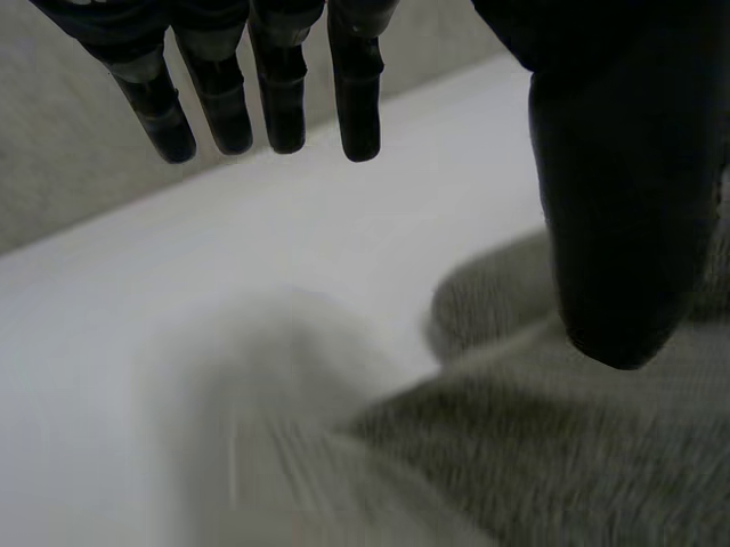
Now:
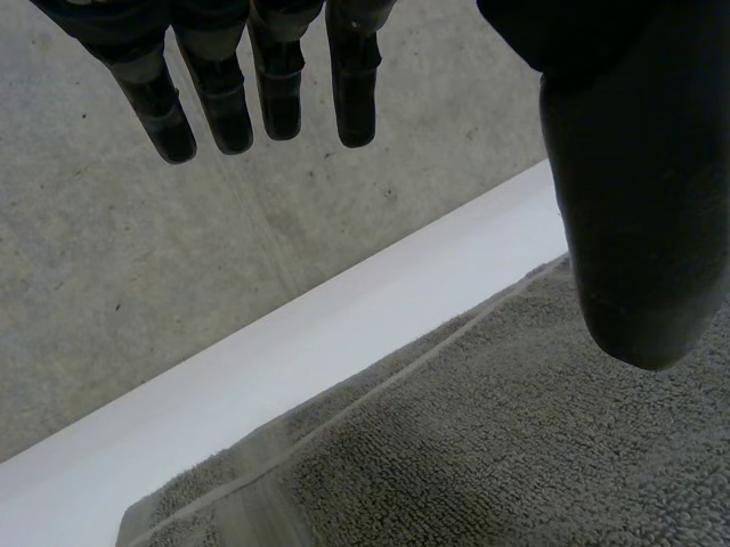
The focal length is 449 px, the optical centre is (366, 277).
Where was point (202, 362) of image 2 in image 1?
[105, 227]
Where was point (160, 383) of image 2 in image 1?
[56, 244]
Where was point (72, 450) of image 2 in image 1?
out of view
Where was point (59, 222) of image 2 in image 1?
out of view
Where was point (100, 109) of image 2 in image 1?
out of view
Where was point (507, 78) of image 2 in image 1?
out of view
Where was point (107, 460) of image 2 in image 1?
out of view
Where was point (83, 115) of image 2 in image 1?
out of view
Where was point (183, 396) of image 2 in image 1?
[81, 258]
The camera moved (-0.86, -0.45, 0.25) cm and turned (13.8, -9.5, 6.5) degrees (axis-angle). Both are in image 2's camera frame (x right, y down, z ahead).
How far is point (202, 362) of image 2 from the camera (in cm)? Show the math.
In image 1: (105, 227)
Lens distortion: small
With the camera's turn undone = (105, 227) rotated by (-13.8, 9.5, -6.5) degrees = (197, 359)
Disparity in x = 197 - 202 = -5 px, too small to triangulate
Depth ≈ 54.5 cm
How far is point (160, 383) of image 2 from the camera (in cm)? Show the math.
In image 1: (56, 244)
Lens distortion: small
With the camera's turn undone = (56, 244) rotated by (-13.8, 9.5, -6.5) degrees = (155, 380)
Disparity in x = 155 - 160 = -5 px, too small to triangulate
Depth ≈ 53.7 cm
